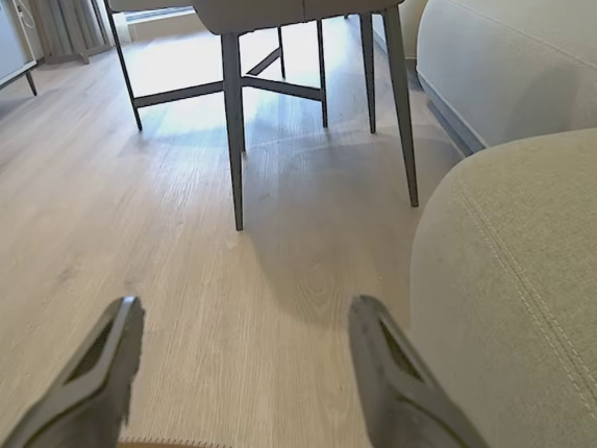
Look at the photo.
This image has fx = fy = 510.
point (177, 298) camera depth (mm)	939
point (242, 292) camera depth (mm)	932
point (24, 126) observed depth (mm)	2085
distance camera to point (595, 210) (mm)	379
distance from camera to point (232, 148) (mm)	1093
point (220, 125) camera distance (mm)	1715
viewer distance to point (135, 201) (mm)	1311
